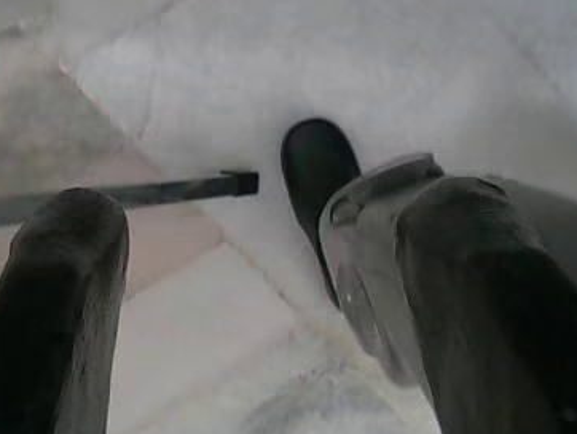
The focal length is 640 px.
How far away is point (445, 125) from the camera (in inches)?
24.18

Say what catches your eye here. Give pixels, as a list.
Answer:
- metal bar [7,211]

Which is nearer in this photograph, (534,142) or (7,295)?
(7,295)

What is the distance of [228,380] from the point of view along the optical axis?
2.123 feet

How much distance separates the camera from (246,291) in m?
0.63

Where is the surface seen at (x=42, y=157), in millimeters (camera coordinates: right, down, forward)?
(-242, -58, 604)

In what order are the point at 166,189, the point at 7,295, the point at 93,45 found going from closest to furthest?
1. the point at 7,295
2. the point at 166,189
3. the point at 93,45

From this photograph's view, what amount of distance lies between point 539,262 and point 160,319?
0.58 m

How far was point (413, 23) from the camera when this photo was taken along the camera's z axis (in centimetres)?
59.6

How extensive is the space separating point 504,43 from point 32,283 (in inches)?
23.76

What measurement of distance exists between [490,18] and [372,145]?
0.510 ft

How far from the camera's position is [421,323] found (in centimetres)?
9.5

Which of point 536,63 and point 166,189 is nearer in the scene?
point 166,189

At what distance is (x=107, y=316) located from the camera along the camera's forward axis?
0.09 metres

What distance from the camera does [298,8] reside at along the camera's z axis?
588 mm

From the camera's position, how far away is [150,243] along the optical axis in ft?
2.03

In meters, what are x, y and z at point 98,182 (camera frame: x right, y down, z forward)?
(-0.187, -0.033, 0.613)

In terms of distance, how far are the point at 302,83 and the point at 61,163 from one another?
246 millimetres
